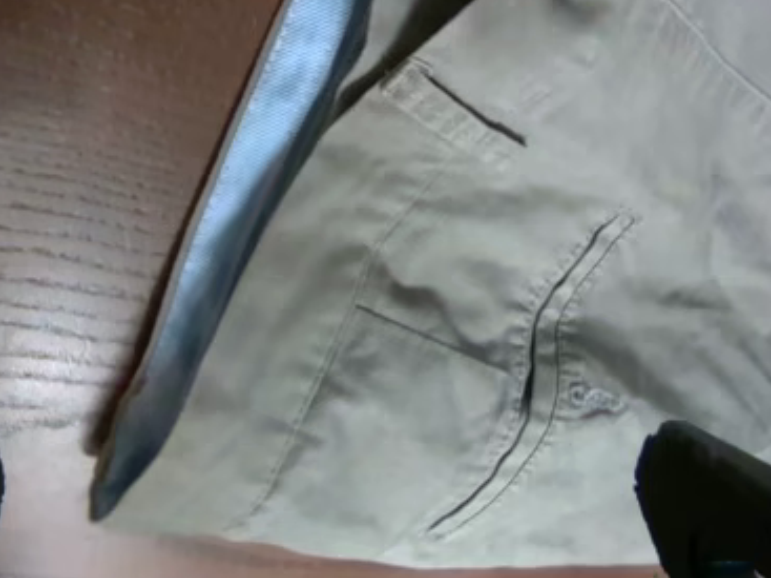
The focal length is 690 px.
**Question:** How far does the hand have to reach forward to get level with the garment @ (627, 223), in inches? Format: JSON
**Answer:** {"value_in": 5.6}

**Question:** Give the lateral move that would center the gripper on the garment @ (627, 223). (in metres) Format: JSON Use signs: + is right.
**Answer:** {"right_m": 0.107}

